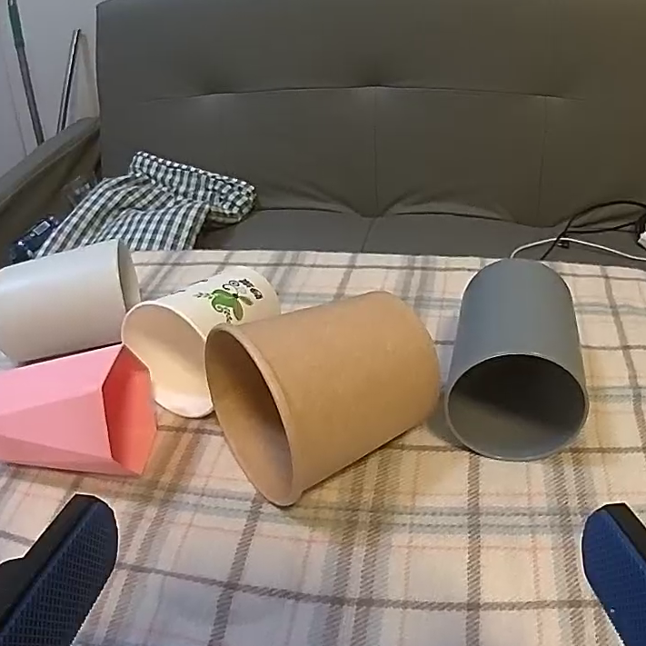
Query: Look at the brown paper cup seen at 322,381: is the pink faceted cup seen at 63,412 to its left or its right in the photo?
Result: left
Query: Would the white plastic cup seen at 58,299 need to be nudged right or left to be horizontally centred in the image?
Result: right
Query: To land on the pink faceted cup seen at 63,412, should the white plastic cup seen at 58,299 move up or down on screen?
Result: down
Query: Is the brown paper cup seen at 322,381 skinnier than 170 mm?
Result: Yes.
